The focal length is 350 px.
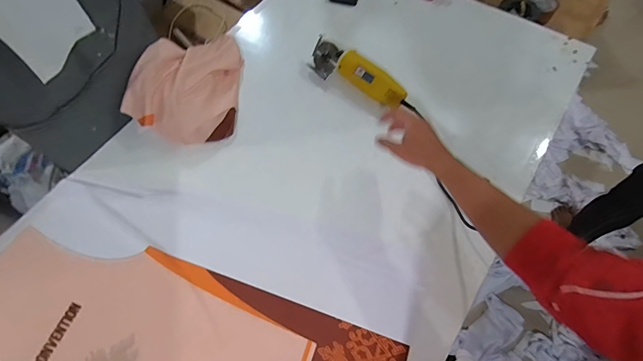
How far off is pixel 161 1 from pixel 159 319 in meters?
1.558

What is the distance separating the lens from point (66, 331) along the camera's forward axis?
0.591 metres

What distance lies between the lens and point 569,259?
16.46 inches

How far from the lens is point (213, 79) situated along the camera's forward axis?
767mm

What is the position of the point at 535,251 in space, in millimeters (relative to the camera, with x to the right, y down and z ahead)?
(274, 91, 448)

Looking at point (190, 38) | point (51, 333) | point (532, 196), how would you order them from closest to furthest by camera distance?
point (51, 333)
point (190, 38)
point (532, 196)

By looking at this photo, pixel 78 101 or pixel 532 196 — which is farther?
pixel 532 196

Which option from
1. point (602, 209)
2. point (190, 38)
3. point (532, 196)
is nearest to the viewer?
point (190, 38)

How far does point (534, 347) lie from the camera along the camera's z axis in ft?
4.116

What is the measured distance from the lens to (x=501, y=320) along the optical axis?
51.71 inches

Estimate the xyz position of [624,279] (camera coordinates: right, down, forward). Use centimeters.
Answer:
(27.6, 9.0, 31.8)

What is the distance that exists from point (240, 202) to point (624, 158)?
5.637 ft

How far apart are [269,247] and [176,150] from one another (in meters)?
0.294

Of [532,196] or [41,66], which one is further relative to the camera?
[532,196]

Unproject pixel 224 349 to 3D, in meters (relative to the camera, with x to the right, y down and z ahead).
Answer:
(-0.161, 0.280, 0.577)

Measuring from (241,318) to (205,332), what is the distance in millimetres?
62

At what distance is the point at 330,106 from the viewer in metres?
0.776

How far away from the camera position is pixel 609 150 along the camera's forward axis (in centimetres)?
156.3

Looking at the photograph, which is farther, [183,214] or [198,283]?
[183,214]

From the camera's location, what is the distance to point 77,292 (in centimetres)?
61.5

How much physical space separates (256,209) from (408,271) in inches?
12.12

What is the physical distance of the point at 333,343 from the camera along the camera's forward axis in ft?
1.900

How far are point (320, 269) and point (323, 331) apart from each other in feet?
0.357
